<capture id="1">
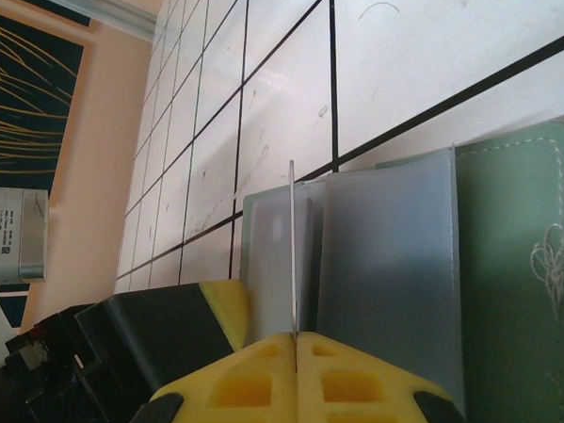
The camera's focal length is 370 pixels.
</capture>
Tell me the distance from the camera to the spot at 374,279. Roughly 0.119 m from the viewpoint.
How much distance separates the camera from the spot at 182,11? Depth: 0.515 m.
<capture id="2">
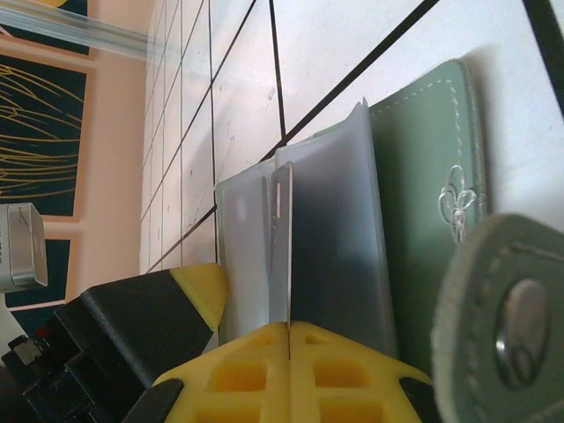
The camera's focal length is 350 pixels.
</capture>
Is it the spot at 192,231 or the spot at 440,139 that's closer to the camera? The spot at 440,139.
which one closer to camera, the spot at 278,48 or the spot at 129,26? Closer: the spot at 278,48
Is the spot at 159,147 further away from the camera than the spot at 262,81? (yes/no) Yes
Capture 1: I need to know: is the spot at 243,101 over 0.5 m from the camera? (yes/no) No
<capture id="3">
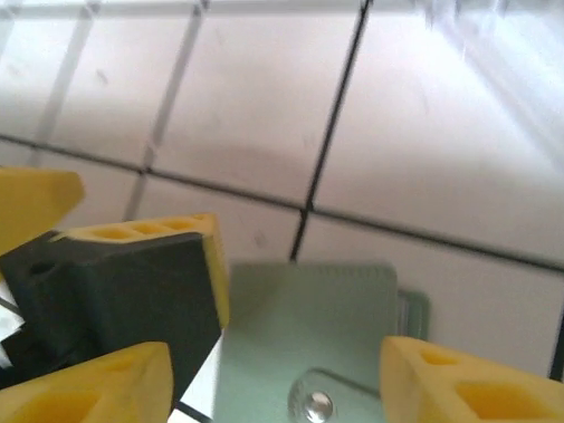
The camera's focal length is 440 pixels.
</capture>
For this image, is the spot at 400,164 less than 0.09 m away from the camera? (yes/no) No
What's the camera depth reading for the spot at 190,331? It's about 0.126 m away.
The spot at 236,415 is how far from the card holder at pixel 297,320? Somewhere around 0.045 m.
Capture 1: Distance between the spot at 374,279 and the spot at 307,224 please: Close to 0.038 m.
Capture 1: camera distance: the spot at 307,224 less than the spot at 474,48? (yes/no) No
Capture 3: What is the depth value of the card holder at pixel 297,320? 0.180 m from the camera.
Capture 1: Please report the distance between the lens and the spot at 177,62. Estimated at 0.483 m.
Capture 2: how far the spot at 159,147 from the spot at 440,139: Looks like 0.452 m.
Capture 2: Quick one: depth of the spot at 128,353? Roughly 0.138 m from the viewpoint.
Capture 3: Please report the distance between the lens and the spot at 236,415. Roughly 0.179 m from the viewpoint.
